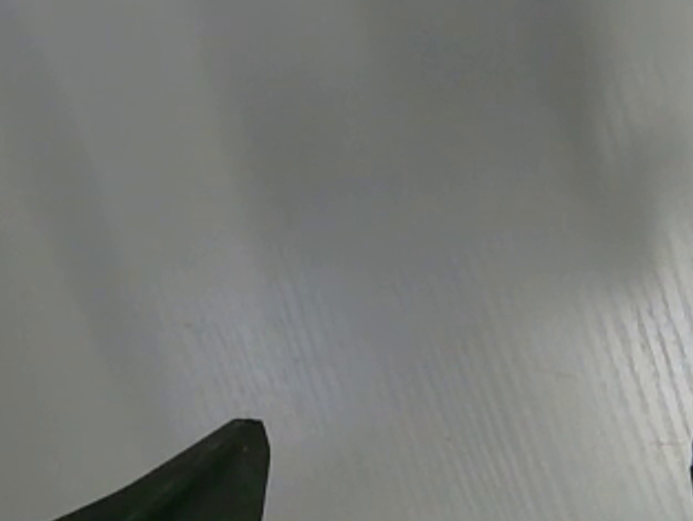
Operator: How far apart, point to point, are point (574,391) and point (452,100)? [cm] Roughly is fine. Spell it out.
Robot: ten centimetres
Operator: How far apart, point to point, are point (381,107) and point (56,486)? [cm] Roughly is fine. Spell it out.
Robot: eighteen centimetres
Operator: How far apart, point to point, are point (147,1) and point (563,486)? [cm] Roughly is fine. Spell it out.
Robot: twenty-one centimetres
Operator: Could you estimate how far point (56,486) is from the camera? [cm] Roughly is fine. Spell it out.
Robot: thirty-three centimetres
